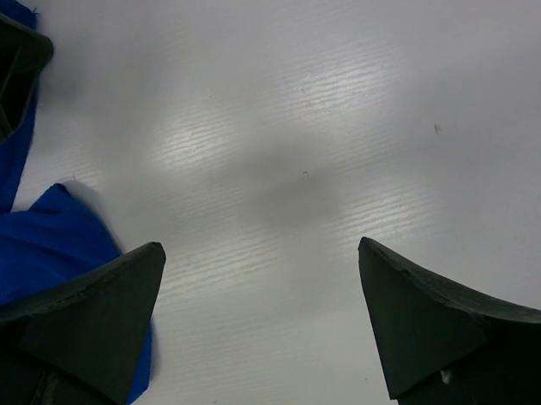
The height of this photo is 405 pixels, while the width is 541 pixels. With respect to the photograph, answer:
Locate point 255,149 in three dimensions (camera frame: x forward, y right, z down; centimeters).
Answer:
(23.1, -1.0, -3.6)

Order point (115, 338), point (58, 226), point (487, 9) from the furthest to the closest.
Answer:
point (58, 226), point (487, 9), point (115, 338)

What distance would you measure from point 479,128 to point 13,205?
33.2 centimetres

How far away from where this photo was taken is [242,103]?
8.88 inches

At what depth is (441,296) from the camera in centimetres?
8.3

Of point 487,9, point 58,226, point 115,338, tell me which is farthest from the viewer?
point 58,226

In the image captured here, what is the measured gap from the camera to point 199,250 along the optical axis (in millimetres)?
247

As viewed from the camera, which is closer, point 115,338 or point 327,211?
point 115,338

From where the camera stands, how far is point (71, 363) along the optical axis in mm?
82

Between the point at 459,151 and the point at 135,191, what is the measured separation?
0.736ft

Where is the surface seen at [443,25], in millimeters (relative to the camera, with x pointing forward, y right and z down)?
(210, 108, -111)

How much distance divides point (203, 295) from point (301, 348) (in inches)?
3.35

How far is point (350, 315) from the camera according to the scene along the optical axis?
25.1 cm

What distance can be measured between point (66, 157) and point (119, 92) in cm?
6.2

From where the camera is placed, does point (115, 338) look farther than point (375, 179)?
No

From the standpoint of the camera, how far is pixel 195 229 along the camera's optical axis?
244 mm

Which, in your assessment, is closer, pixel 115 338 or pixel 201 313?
pixel 115 338

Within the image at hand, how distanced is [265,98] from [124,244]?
146 millimetres

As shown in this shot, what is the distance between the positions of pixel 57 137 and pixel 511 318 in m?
0.270

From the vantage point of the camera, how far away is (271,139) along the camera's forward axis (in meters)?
0.229

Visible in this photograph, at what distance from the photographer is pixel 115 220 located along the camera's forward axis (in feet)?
0.808

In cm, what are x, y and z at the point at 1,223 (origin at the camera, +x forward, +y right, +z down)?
(24.0, -19.2, 1.5)

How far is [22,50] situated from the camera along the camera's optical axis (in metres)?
0.193
